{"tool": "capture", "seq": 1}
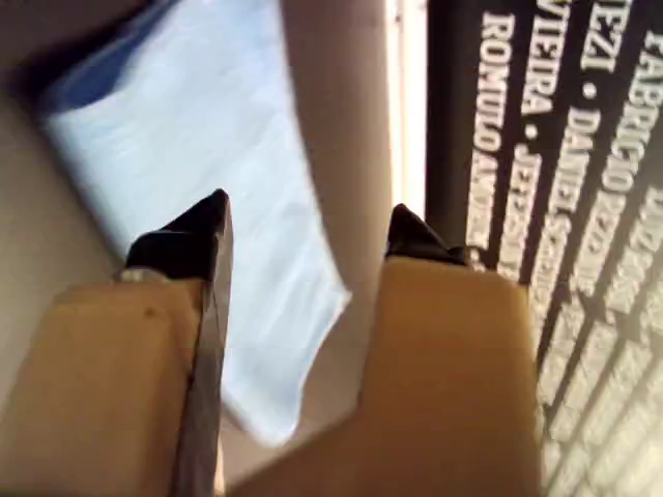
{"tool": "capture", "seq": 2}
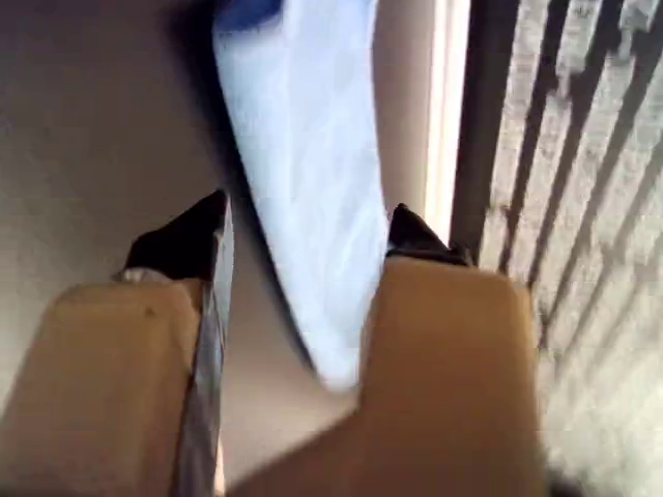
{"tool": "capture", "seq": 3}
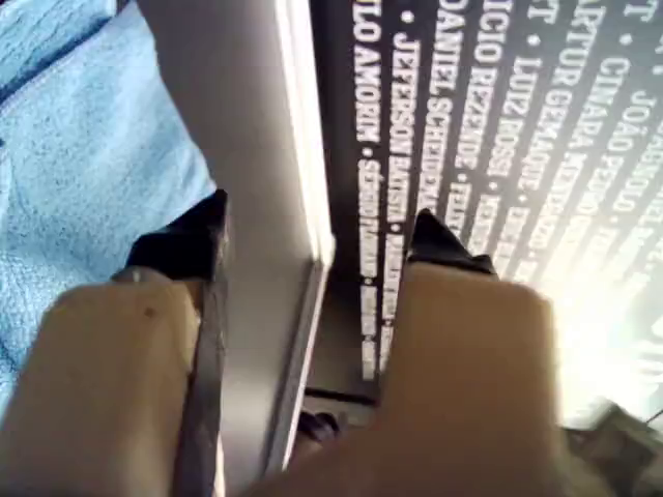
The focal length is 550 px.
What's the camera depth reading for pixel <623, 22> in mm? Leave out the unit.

521

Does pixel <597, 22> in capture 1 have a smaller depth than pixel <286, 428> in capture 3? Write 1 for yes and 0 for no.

1

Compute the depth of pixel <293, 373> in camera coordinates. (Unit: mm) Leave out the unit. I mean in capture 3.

781

